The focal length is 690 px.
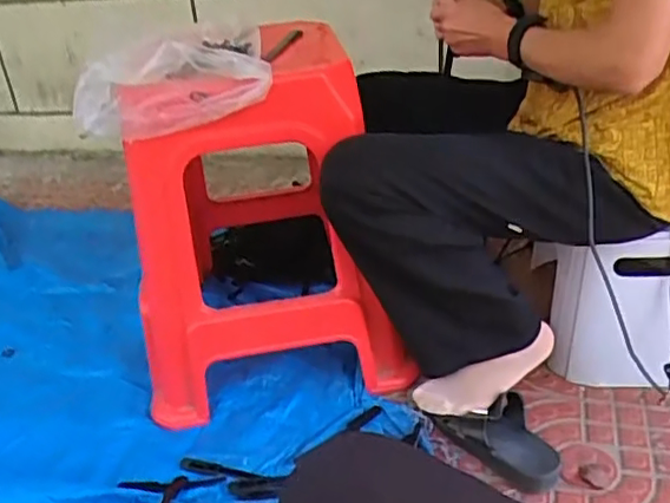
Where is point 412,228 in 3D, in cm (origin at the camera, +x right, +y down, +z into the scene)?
(9.6, -2.9, 85.1)

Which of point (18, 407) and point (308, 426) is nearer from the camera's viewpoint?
point (308, 426)

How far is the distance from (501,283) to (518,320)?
0.066 metres

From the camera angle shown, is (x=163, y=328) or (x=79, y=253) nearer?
(x=163, y=328)

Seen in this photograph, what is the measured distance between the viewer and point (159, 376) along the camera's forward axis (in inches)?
41.50

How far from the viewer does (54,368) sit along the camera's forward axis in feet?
3.937

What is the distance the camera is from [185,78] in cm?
87.8

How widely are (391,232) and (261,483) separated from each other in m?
0.389

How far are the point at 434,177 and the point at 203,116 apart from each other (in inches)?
11.71

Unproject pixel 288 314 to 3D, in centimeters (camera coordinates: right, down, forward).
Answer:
(-6.7, 9.1, 98.5)

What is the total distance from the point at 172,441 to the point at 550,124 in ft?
2.308

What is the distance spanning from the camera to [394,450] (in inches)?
17.60

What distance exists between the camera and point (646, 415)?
3.233 feet

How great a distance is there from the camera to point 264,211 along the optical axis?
1370 mm

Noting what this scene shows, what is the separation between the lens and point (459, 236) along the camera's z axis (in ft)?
2.848

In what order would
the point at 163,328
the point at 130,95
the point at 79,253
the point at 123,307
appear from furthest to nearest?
the point at 79,253 → the point at 123,307 → the point at 163,328 → the point at 130,95

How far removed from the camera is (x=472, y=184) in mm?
849

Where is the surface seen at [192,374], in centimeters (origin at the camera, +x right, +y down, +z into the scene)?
(-21.1, 18.3, 102.0)

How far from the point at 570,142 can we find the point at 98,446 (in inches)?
31.26

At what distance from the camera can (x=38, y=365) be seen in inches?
47.94

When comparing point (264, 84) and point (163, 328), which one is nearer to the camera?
point (264, 84)

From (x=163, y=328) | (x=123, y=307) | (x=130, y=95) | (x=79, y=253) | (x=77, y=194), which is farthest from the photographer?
(x=77, y=194)

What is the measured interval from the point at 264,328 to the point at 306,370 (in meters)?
0.152
